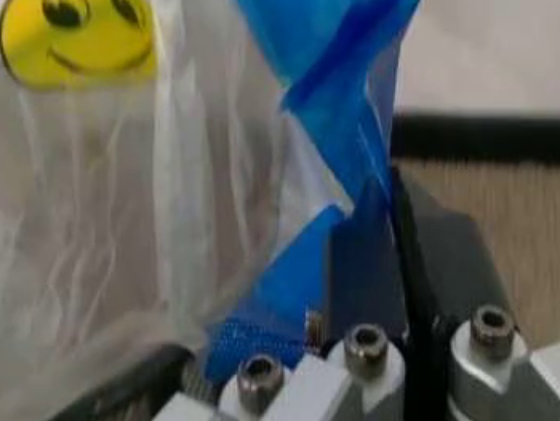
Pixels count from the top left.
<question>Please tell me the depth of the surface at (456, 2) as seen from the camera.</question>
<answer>Approx. 18.0 inches.</answer>
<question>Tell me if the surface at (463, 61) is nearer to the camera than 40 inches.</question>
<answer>Yep.</answer>
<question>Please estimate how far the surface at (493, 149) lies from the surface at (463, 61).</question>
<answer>Approx. 3.3 inches.</answer>
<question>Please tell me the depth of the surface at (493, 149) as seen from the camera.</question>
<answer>Approx. 20.6 inches.</answer>
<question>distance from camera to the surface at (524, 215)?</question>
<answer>Approx. 18.9 inches.</answer>
